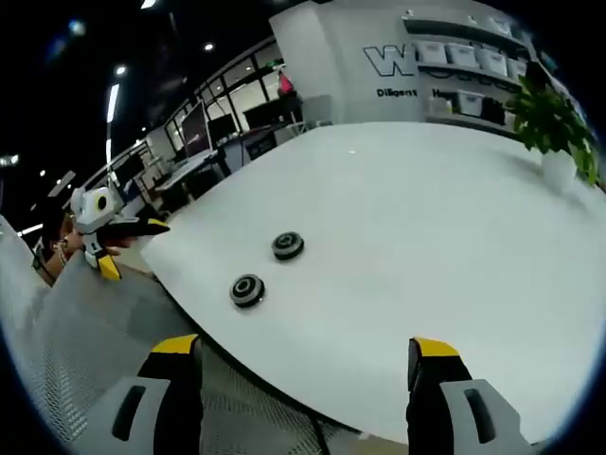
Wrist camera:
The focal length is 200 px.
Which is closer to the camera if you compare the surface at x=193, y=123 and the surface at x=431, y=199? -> The surface at x=431, y=199 is nearer the lens.
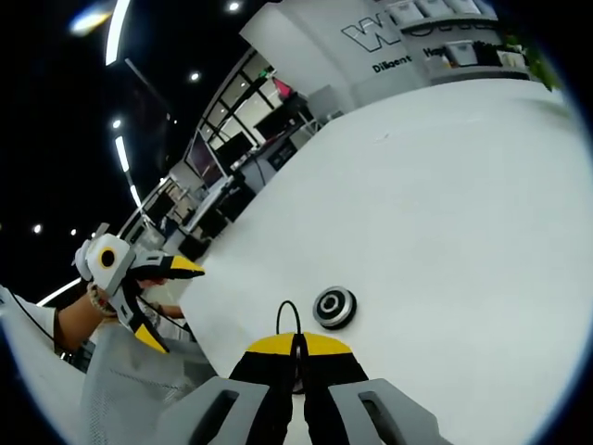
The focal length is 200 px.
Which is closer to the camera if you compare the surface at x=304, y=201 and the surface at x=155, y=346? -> The surface at x=155, y=346 is nearer the lens.
